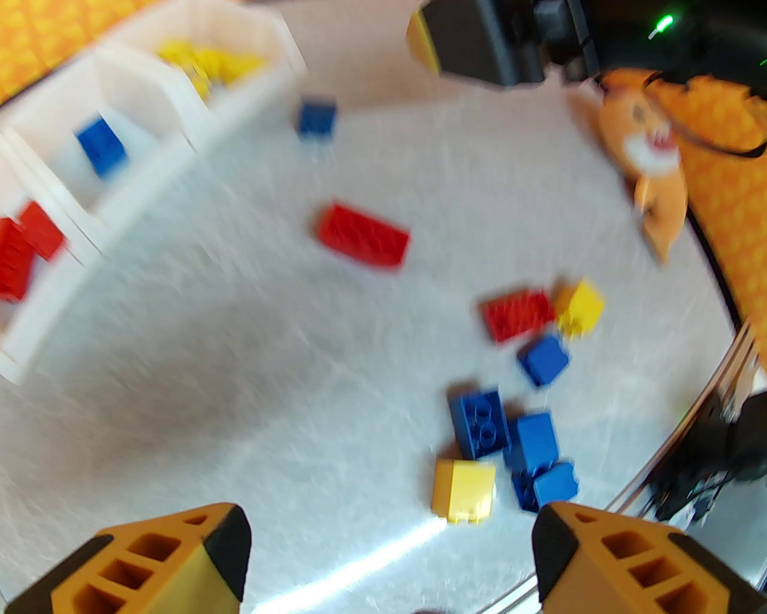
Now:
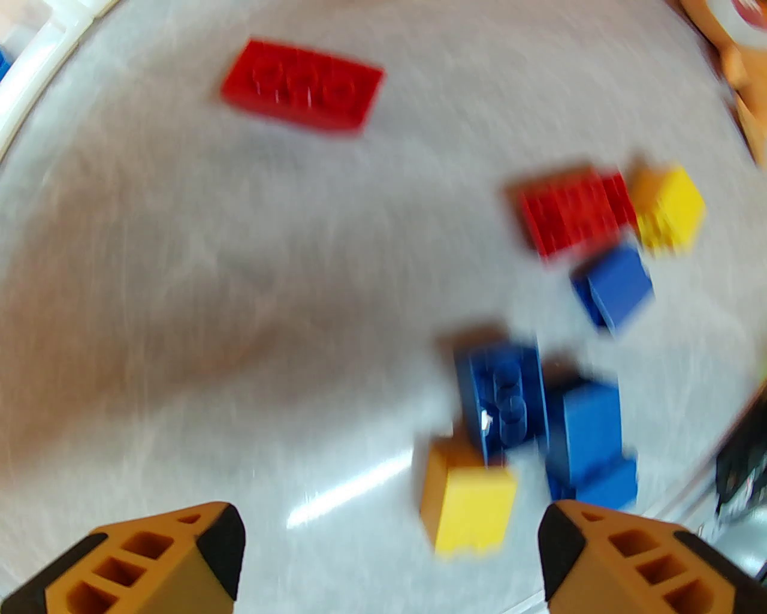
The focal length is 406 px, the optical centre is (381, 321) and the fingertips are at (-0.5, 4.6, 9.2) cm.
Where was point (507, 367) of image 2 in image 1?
[482, 404]
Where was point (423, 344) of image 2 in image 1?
[431, 395]
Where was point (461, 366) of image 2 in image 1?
[453, 407]
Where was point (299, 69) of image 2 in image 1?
[362, 226]
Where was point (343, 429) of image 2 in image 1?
[383, 445]
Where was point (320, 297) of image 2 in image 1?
[371, 364]
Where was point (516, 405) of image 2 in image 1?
[489, 427]
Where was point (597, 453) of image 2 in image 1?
[542, 454]
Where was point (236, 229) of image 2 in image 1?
[321, 320]
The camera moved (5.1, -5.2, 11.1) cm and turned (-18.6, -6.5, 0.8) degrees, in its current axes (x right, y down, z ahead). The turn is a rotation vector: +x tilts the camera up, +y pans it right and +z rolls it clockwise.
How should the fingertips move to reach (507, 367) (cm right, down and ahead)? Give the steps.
Match in image 1: (482, 404)
Lens distortion: small
With the camera's turn undone = (482, 404) rotated by (18.6, 6.5, -0.8) degrees = (532, 269)
Shift in y = 269 - 367 = -98 px
Pixels from centre = 269 - 321 = -52 px
Depth = (focal length * move down - pixels from centre * move ahead) / shift = (406 * (-5.2) - (-52) * 11.1) / (-98) = (-2111.2 - (-577.2)) / (-98) = -1534 / (-98) = 15.7 cm
Right of the camera: about 5.1 cm
Down from the camera: about 1.9 cm
Offset = (right, down, depth) - fingertips = (5.1, 1.9, 15.7) - (-0.5, 4.6, 9.2) = (5.6, -2.7, 6.5) cm
Would closing now pinch that exact spot? no
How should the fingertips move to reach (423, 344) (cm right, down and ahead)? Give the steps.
Match in image 1: (431, 395)
Lens distortion: small
With the camera's turn undone = (431, 395) rotated by (18.6, 6.5, -0.8) degrees = (479, 261)
Shift in y = 261 - 344 = -83 px
Pixels from centre = 261 - 321 = -60 px
Depth = (focal length * move down - pixels from centre * move ahead) / shift = (406 * (-5.2) - (-60) * 11.1) / (-83) = (-2111.2 - (-666)) / (-83) = -1445.2 / (-83) = 17.4 cm
Right of the camera = (x - centre x) * depth / focal length = (423 - 381) * 17.4 / 406 = 1.8 cm
Down from the camera = (y - centre y) * depth / focal length = (344 - 321) * 17.4 / 406 = 1.0 cm
Offset = (right, down, depth) - fingertips = (1.8, 1.0, 17.4) - (-0.5, 4.6, 9.2) = (2.3, -3.6, 8.2) cm
Would closing now pinch that exact spot? no
